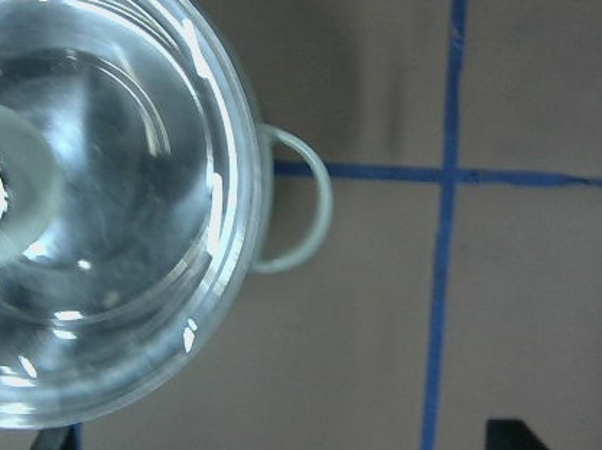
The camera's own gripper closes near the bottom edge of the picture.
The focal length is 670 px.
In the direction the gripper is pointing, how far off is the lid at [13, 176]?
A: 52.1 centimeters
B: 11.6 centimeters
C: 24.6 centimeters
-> B: 11.6 centimeters
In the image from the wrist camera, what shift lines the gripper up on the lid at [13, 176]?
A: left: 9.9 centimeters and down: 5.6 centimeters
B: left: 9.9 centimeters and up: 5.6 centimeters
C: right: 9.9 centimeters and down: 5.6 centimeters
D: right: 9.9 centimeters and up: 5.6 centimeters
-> B: left: 9.9 centimeters and up: 5.6 centimeters
